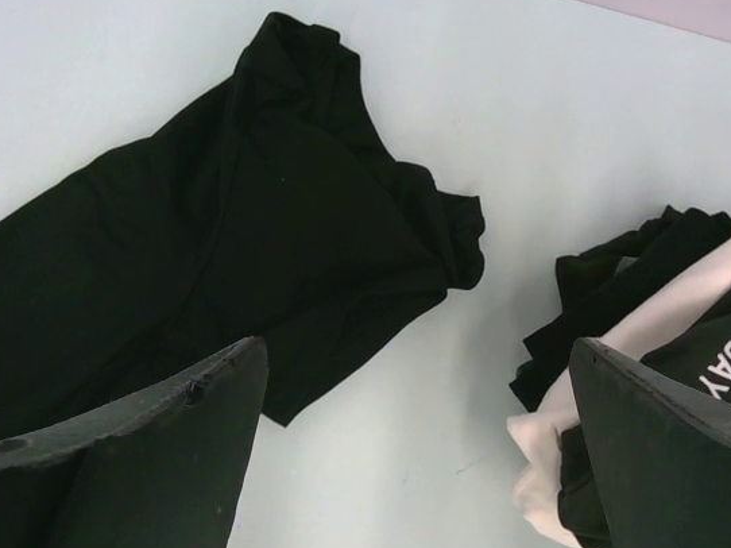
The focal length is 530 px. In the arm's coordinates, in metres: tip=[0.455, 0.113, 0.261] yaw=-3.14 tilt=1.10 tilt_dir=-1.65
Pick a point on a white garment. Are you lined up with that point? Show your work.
White garment: pixel (685, 312)
Where the gripper would land if lowered straight down: (373, 377)
Offset right in the image ≈ 0.167 m
Offset up in the image ≈ 0.031 m
Image right, in the arm's axes = (cos(yaw), sin(yaw)) = (cos(-3.14), sin(-3.14)) = (-1.000, -0.002)
Image up, in the arm's axes = (-sin(yaw), cos(yaw)) = (0.002, -1.000)
Move = offset right * image right + offset up * image up = 0.167 * (-1.000, -0.002) + 0.031 * (0.002, -1.000) = (-0.167, -0.031) m
Goal = tip + move = (0.455, 0.113) + (-0.167, -0.031) = (0.288, 0.082) m
Distance to move = sqrt((-0.167)^2 + (-0.031)^2) = 0.170 m
Lined up (within 0.02 m)? 0.170 >= 0.02, so no
